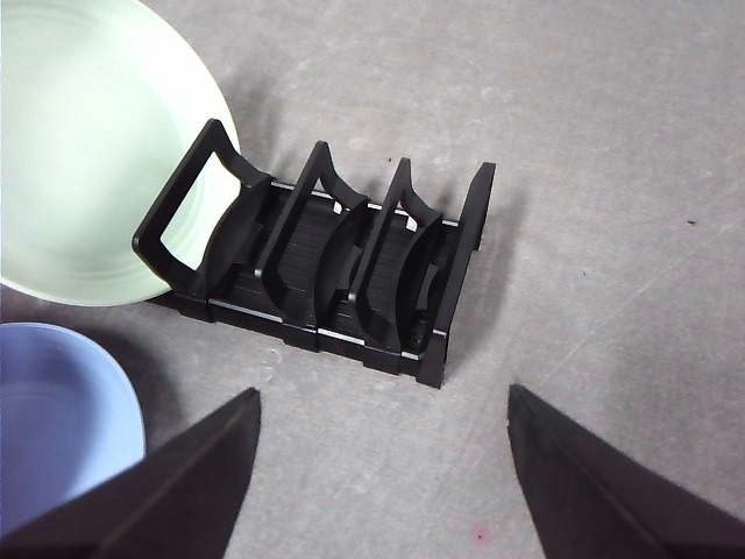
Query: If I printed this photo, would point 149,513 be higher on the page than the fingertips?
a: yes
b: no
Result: b: no
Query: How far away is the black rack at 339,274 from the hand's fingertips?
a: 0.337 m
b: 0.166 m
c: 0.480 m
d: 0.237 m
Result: d: 0.237 m
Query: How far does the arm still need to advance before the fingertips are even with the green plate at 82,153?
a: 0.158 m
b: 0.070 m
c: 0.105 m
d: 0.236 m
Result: d: 0.236 m
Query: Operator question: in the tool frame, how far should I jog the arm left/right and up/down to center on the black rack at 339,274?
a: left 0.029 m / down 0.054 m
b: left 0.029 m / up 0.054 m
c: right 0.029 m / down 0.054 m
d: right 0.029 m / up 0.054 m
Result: a: left 0.029 m / down 0.054 m
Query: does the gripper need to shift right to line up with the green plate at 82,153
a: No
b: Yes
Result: a: No
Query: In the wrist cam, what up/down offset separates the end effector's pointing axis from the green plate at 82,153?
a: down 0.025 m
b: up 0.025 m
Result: b: up 0.025 m
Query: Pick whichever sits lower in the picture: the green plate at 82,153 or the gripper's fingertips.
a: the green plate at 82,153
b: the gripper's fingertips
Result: b: the gripper's fingertips
